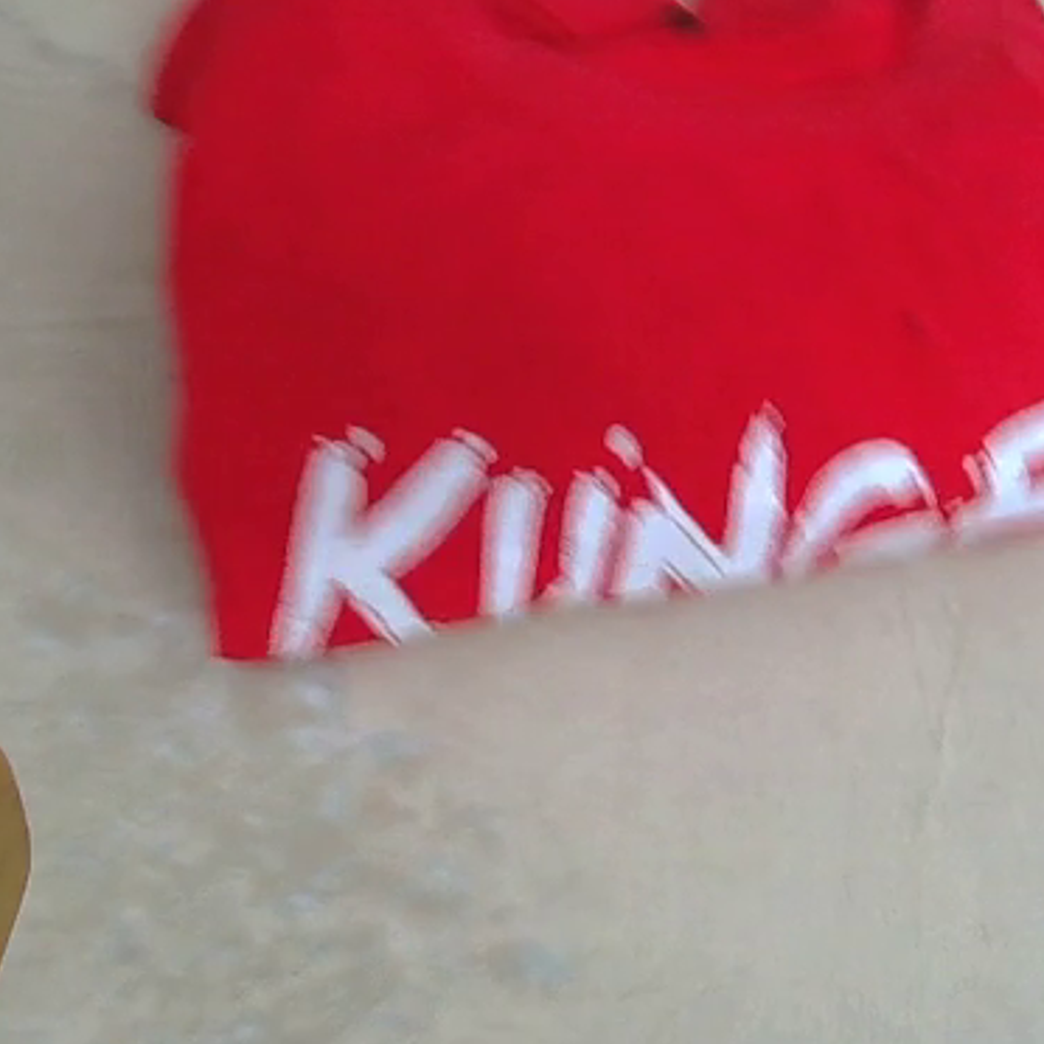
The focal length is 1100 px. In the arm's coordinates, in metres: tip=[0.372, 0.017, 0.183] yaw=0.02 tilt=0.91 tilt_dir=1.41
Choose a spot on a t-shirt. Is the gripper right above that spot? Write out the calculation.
T-shirt: at (593, 290)
Where the gripper would land: (386, 844)
Error right in the picture ≈ 0.036 m
Error up in the picture ≈ 0.119 m
Picture right, in the arm's axes = (cos(yaw), sin(yaw)) = (cos(0.02), sin(0.02)) = (1.000, 0.020)
Picture up, in the arm's axes = (-sin(yaw), cos(yaw)) = (-0.020, 1.000)
Move = error right × picture right + error up × picture up = 0.036 × (1.000, 0.020) + 0.119 × (-0.020, 1.000) = (0.034, 0.120) m
New position = tip + move = (0.372, 0.017) + (0.034, 0.120) = (0.406, 0.137) m
Length of the move = √(0.034² + 0.120²) = 0.125 m
Lined up (within 0.02 m)? 0.125 ≥ 0.02, so no
